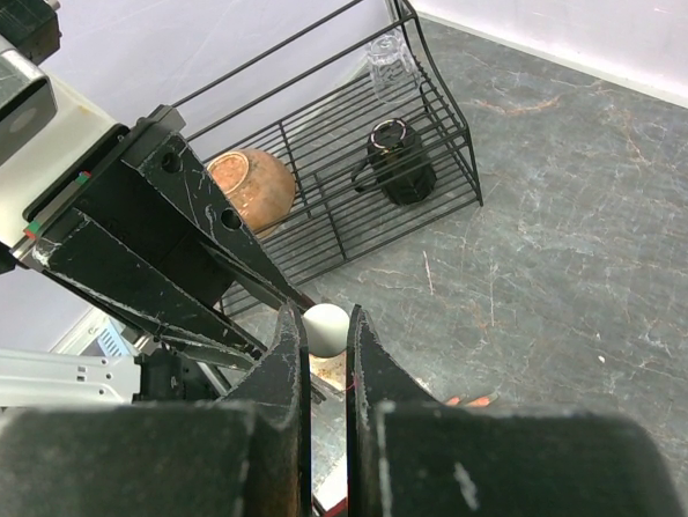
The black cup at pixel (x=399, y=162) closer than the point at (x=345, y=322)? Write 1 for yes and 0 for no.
0

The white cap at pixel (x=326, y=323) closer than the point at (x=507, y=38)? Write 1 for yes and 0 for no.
1

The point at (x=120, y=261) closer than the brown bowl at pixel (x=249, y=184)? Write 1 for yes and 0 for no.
1

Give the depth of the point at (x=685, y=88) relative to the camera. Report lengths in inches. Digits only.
23.9

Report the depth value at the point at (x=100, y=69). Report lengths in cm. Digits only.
62.5

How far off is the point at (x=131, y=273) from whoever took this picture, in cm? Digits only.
16.6

